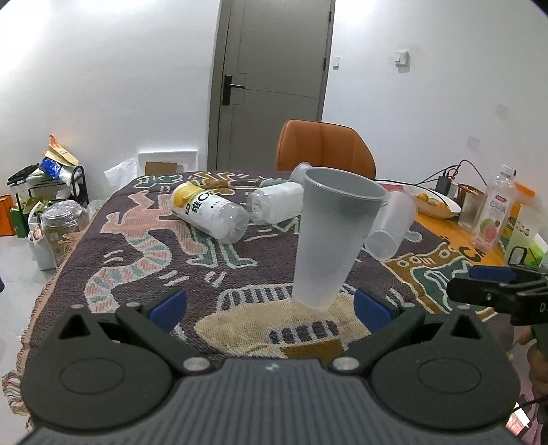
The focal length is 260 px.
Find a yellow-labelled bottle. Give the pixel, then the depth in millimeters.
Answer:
(209, 212), 361 millimeters

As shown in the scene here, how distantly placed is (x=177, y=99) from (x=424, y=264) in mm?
1754

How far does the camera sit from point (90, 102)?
1299 mm

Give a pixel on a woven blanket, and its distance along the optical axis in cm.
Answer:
(137,246), 34.6 cm

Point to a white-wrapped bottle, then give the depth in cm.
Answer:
[274,202], 41.8 cm

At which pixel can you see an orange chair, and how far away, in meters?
[322, 147], 1.030 meters

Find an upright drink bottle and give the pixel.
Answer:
(495, 212)

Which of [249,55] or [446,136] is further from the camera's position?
[249,55]

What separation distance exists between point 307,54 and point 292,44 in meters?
0.144

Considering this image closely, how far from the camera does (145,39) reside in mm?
1223

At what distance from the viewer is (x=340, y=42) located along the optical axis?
57.60 inches

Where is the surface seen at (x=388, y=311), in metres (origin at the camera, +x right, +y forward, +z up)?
(0.051, 0.099, -0.036)

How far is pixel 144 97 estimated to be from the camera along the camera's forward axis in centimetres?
143.8

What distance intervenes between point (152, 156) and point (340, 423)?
1.899 meters

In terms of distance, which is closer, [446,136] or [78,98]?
[446,136]

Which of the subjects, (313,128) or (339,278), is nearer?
(339,278)

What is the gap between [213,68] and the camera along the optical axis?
4.874 feet

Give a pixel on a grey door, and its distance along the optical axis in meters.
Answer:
(271, 68), 1.597 meters

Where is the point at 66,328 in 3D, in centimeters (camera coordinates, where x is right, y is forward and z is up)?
(-7.1, 6.2, -3.5)

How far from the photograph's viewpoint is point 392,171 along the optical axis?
1240 millimetres

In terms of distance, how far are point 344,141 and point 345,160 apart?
8.6cm

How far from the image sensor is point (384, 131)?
1253mm

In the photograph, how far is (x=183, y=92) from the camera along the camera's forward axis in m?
1.513
